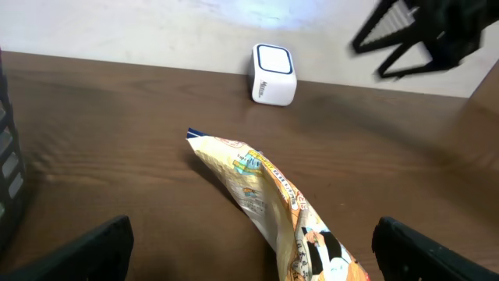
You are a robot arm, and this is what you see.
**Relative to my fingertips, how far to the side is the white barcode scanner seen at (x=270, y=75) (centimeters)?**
Right by 3.8 cm

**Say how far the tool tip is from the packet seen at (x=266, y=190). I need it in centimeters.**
14.6 cm

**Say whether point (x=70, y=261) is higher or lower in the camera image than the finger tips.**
Lower

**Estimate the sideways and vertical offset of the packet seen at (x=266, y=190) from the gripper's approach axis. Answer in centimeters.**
Right by 1.5 cm, down by 7.5 cm

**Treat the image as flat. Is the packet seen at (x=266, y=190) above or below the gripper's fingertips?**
Above

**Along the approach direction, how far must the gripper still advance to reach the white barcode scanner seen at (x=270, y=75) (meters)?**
0.425 m

